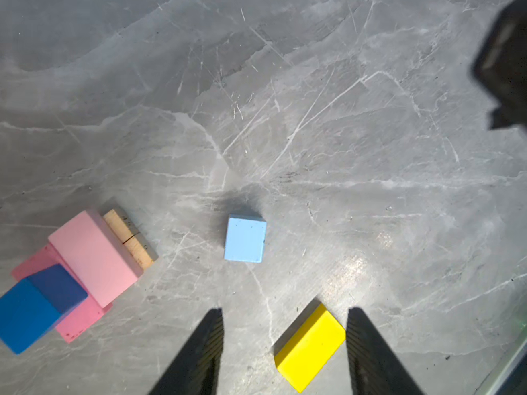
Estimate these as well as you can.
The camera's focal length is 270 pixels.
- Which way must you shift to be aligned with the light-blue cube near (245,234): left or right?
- Left.
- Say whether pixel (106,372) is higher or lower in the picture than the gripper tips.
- Lower.
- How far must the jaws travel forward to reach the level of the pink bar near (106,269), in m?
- Around 0.082 m.
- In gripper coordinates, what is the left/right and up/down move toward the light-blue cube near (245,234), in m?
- Left by 0.029 m; down by 0.047 m.
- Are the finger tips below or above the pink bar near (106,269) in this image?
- Below.
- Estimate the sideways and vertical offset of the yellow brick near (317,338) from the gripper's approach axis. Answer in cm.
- Right by 2.9 cm; down by 13.4 cm.
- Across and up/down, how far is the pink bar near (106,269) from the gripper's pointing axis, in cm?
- Left by 12.5 cm; down by 5.7 cm.
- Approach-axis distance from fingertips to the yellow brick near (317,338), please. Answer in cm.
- Around 8.3 cm.
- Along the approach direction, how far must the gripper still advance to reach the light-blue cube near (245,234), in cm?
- Around 10.5 cm.
